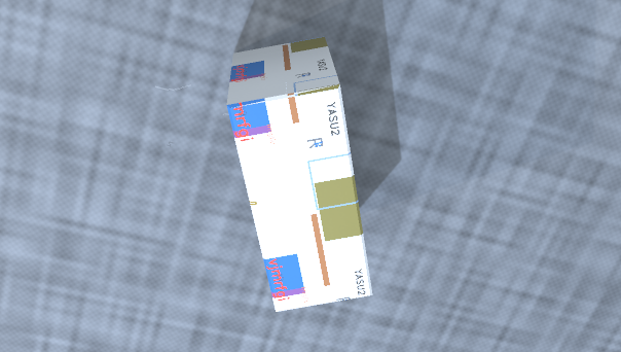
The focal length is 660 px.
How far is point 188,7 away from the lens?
21.5 cm

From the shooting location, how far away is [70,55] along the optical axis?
220 millimetres

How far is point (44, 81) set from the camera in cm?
22.3

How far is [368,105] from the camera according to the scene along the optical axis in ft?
0.773

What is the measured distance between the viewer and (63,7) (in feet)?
0.696

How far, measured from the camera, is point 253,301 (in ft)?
0.893

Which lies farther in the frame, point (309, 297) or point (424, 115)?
point (424, 115)

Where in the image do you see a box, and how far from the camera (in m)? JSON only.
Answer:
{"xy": [299, 173], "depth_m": 0.190}

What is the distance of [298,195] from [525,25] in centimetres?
10.2

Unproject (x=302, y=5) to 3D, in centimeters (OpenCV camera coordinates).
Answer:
(-0.3, -5.7, 21.7)

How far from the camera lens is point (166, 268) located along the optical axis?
26.2cm

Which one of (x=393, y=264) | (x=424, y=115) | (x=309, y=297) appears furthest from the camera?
(x=393, y=264)

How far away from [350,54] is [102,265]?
0.417 ft

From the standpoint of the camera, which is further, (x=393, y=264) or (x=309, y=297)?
(x=393, y=264)

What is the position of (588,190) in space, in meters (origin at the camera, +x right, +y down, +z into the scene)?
(0.108, 0.006, 0.258)

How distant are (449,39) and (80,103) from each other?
130mm

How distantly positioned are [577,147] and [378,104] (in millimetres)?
79

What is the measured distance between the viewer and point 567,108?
24.2 cm
